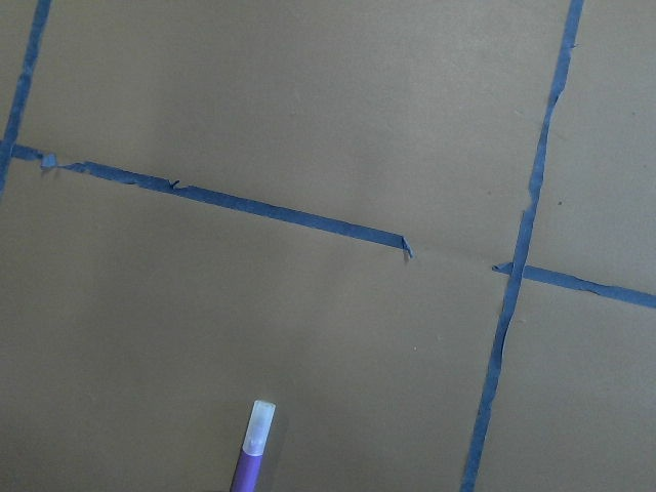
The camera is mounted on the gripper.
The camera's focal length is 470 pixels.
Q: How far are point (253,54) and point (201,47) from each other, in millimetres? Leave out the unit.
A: 40
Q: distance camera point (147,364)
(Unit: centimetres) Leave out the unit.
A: 35.3
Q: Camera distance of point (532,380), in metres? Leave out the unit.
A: 0.360
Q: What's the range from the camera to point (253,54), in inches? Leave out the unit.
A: 14.3
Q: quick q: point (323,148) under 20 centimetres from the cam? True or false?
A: false
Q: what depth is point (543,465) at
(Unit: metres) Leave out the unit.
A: 0.358
